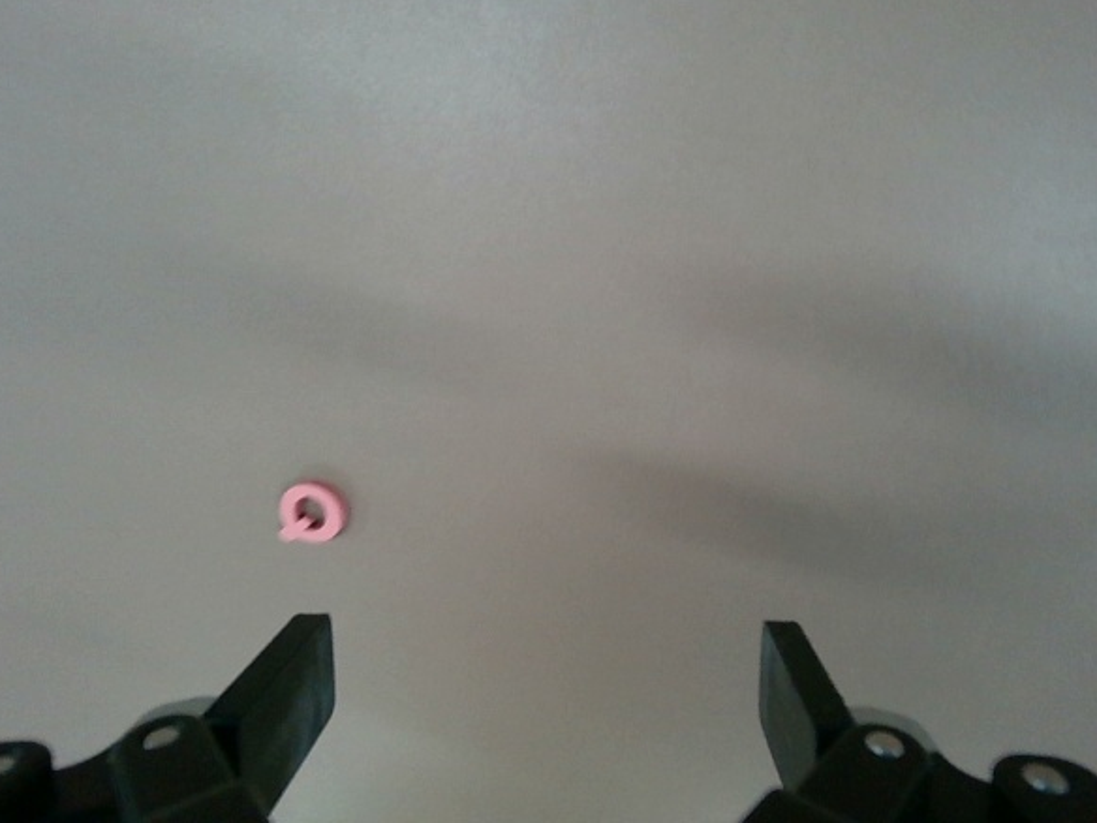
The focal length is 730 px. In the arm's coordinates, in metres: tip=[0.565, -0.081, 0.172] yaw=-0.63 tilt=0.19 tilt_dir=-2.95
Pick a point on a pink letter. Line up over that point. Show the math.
Pink letter: at (312, 513)
Spot straight below the gripper: (621, 427)
Gap right in the picture: about -0.159 m
Gap up in the picture: about -0.049 m
Picture right, in the arm's axes = (cos(yaw), sin(yaw)) = (cos(-0.63), sin(-0.63)) = (0.808, -0.589)
Picture up, in the arm's axes = (-sin(yaw), cos(yaw)) = (0.589, 0.808)
Move = gap right * picture right + gap up * picture up = -0.159 * (0.808, -0.589) + (-0.049) * (0.589, 0.808) = (-0.157, 0.054) m
Target = tip + move = (0.565, -0.081) + (-0.157, 0.054) = (0.408, -0.027) m
Distance to move = sqrt((-0.157)^2 + 0.054^2) = 0.166 m
Lined up to begin with (within 0.02 m)? 0.166 >= 0.02, so no
